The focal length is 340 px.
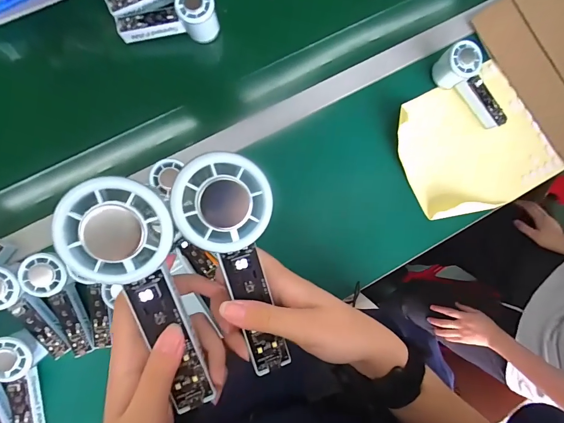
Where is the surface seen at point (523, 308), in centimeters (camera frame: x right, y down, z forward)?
(56.7, 23.0, 74.9)

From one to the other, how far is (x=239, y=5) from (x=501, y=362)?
95.2 centimetres

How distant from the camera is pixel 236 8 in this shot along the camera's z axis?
0.702m

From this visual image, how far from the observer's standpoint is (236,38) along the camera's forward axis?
72.9 cm

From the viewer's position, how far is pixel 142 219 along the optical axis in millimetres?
190

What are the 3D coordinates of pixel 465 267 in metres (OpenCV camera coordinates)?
(0.535, 0.165, 0.946)

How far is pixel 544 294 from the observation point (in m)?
0.722

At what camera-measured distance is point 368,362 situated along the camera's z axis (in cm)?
24.2

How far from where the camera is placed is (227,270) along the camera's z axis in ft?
0.729

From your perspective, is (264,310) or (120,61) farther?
(120,61)

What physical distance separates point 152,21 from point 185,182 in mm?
473

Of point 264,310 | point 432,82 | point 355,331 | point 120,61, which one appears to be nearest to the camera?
point 264,310

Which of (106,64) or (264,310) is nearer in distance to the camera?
(264,310)

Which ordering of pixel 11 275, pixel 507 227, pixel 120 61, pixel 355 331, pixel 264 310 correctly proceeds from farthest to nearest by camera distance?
1. pixel 507 227
2. pixel 120 61
3. pixel 11 275
4. pixel 355 331
5. pixel 264 310

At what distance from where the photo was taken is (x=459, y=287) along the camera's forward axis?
1.016 m

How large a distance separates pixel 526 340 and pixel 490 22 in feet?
2.266

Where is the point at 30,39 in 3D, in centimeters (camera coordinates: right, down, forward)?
(-42.7, -28.9, 62.6)

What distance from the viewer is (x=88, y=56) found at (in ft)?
2.240

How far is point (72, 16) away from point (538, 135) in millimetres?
831

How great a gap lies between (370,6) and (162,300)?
72.0 centimetres

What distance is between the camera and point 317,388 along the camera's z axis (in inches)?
10.76

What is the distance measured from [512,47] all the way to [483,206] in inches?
13.61
